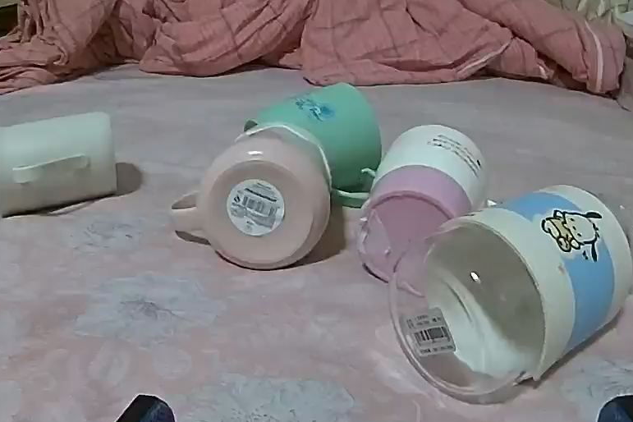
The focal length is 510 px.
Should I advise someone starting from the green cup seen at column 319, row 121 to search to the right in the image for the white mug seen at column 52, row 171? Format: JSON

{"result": "no"}

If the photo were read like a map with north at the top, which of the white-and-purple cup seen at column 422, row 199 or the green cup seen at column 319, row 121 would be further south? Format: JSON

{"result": "the white-and-purple cup"}

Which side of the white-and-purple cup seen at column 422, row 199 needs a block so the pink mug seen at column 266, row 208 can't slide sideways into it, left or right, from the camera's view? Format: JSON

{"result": "left"}

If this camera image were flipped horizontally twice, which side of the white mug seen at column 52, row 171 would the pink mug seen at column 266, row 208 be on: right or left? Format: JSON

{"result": "right"}

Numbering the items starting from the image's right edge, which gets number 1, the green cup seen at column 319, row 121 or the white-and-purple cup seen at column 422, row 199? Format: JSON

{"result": "the white-and-purple cup"}

